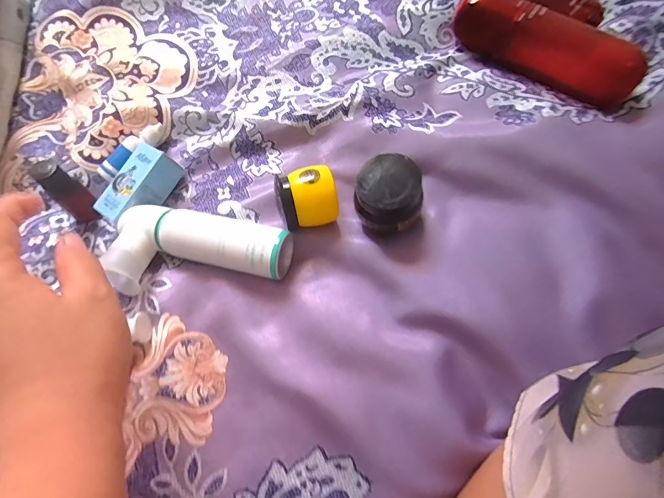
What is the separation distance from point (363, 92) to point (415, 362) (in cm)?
23.4

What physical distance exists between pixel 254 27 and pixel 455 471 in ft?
1.39

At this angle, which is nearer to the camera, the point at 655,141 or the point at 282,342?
the point at 282,342

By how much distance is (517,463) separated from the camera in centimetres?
19.1

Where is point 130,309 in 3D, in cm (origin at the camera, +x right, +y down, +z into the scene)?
(-16.4, 4.9, 27.7)

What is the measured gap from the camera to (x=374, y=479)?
0.23 m

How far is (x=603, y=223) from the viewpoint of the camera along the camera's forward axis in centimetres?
26.6

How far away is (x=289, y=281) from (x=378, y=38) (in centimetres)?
25.2

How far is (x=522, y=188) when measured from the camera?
0.28 m

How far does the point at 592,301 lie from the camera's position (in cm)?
25.3

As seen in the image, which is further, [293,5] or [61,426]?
[293,5]

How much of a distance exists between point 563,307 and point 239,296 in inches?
9.71

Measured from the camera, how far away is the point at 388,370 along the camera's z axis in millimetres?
240

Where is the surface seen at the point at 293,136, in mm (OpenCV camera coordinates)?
(-35, -103, 313)

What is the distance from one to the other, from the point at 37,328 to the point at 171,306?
127 millimetres

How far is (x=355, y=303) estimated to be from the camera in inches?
10.15

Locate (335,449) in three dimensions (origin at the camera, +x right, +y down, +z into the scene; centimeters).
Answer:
(0.3, 13.8, 23.4)

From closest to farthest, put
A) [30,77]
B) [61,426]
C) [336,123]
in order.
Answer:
[61,426] < [336,123] < [30,77]

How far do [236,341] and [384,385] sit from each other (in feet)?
0.37

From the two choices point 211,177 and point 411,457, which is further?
point 211,177

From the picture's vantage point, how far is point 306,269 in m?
0.28

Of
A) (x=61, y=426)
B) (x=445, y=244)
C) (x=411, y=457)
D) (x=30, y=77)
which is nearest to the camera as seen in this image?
(x=61, y=426)

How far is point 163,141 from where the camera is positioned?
0.33m
